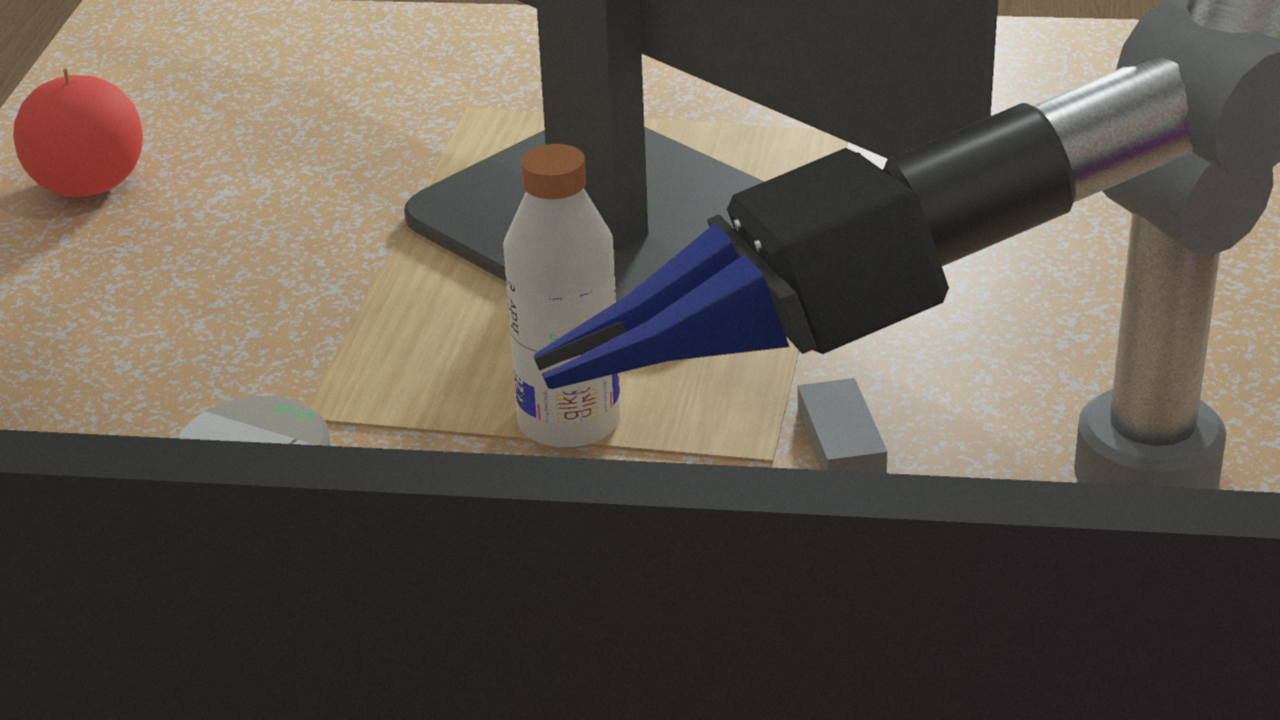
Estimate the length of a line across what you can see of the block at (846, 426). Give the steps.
Actual span: about 3.4 cm
Edges: (810, 441), (871, 417)
Apparent span = sqrt((871 - 810)^2 + (441 - 417)^2) = 66 px
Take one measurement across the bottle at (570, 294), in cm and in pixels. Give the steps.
Actual span: about 5.2 cm
Edges: (508, 298), (615, 292)
Apparent span = sqrt((615 - 508)^2 + (298 - 292)^2) = 107 px
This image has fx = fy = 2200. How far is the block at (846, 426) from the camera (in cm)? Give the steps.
Depth = focal length * actual span / apparent span = 2200 * 3.4 / 66 = 113.3 cm
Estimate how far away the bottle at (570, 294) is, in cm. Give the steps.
Depth = focal length * actual span / apparent span = 2200 * 5.2 / 107 = 106.9 cm
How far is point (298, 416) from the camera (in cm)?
87.5
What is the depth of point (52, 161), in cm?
128.6
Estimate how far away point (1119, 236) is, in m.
1.25
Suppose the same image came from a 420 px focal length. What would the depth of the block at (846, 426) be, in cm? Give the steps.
Depth = focal length * actual span / apparent span = 420 * 3.4 / 66 = 21.6 cm
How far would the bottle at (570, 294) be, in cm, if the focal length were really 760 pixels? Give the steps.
Depth = focal length * actual span / apparent span = 760 * 5.2 / 107 = 36.9 cm
